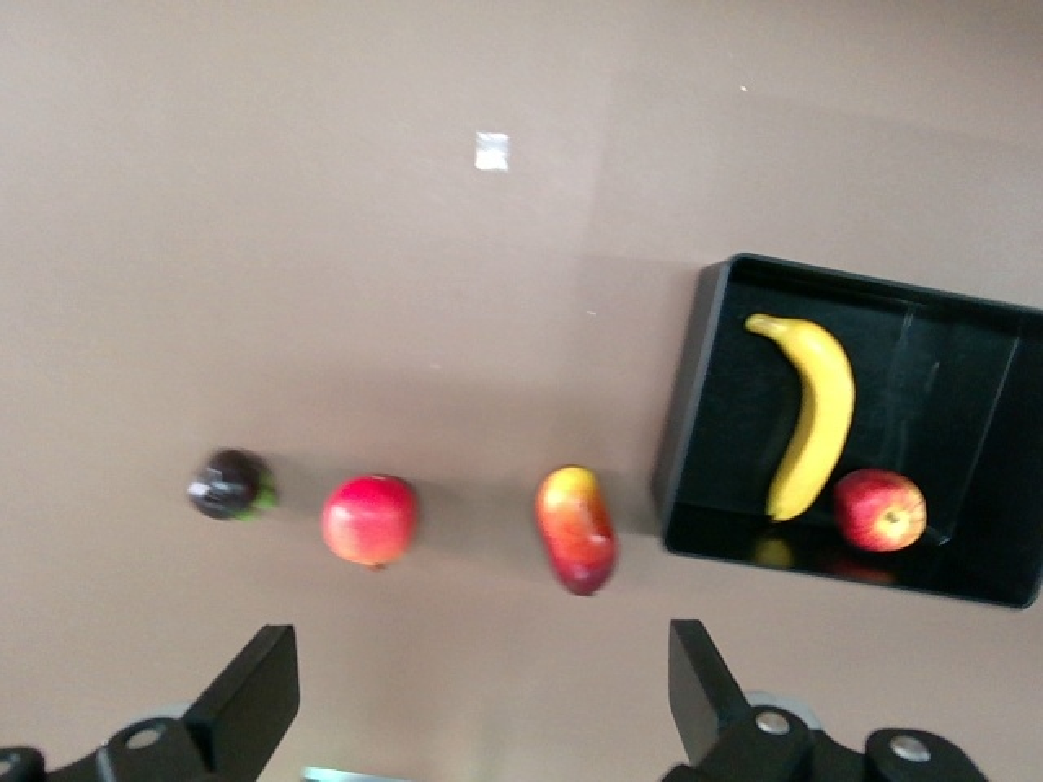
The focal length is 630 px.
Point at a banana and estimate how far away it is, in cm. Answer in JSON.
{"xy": [809, 346], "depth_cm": 54.0}
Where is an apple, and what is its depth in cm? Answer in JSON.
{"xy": [877, 505], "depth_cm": 55.2}
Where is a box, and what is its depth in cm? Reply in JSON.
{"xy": [947, 365], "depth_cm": 57.8}
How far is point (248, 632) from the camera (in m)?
0.633
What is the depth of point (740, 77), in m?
0.520
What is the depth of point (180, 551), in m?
0.613
